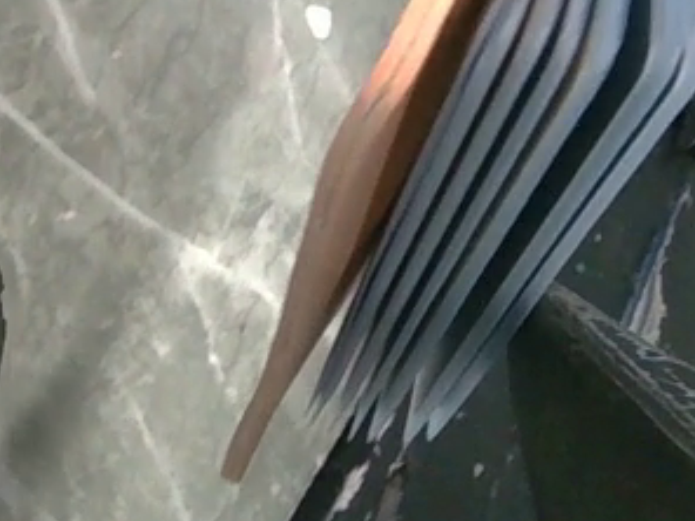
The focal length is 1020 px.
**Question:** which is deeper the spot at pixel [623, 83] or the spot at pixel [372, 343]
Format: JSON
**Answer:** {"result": "spot at pixel [372, 343]"}

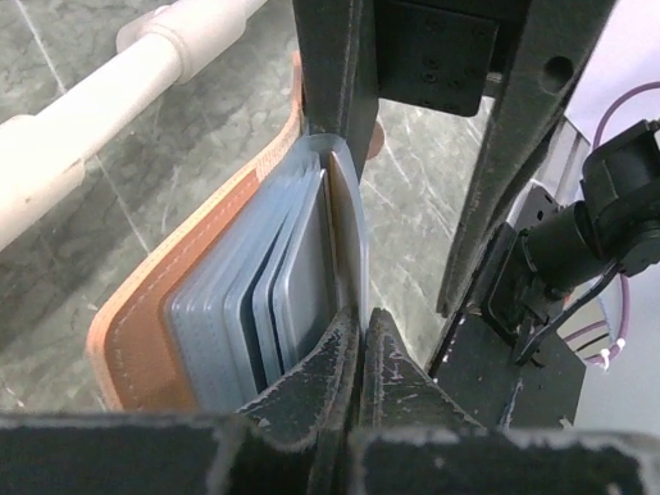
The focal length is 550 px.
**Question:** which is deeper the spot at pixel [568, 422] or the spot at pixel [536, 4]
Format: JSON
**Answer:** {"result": "spot at pixel [568, 422]"}

